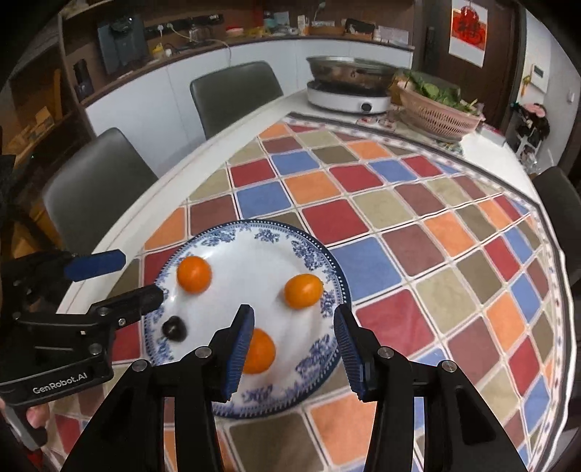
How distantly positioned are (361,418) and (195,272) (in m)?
0.208

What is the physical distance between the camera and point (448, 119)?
1.140 ft

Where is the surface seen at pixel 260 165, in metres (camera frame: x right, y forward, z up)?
(-0.058, 0.362, 0.146)

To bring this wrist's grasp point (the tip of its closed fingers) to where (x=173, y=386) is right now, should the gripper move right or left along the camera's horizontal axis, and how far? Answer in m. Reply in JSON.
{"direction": "left", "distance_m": 0.043}

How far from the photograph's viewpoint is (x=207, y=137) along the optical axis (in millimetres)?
606

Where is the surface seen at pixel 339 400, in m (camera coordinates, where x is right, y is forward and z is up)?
(0.039, 0.159, -0.129)

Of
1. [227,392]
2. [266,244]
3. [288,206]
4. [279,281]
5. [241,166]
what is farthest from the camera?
[241,166]

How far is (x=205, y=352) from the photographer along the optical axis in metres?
0.075

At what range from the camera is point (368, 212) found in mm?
283

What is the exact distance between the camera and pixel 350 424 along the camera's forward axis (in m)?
0.144

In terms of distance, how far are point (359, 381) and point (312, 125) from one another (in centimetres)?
50.7

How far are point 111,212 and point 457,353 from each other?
85.7cm

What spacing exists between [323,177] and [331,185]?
0.024 metres

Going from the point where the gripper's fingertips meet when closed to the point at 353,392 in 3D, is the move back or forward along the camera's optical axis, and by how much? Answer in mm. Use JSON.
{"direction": "forward", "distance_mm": 33}

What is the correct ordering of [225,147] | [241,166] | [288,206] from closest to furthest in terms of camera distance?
1. [288,206]
2. [241,166]
3. [225,147]

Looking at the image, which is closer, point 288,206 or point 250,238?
point 250,238

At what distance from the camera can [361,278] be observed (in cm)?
22.8

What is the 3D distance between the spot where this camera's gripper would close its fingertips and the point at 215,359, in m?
0.064

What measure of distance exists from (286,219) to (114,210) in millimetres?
617

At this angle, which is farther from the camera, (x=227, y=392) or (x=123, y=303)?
(x=123, y=303)

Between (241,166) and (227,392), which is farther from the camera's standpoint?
(241,166)

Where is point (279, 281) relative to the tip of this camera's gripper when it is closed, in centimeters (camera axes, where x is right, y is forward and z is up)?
(-1.5, 9.8, 0.4)

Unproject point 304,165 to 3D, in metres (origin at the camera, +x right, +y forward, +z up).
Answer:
(0.017, 0.355, 0.142)

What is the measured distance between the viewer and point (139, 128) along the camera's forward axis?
62.3 cm

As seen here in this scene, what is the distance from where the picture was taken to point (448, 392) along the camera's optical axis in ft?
0.166

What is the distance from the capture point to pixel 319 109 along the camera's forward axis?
52.2 cm

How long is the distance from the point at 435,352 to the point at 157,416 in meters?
0.228
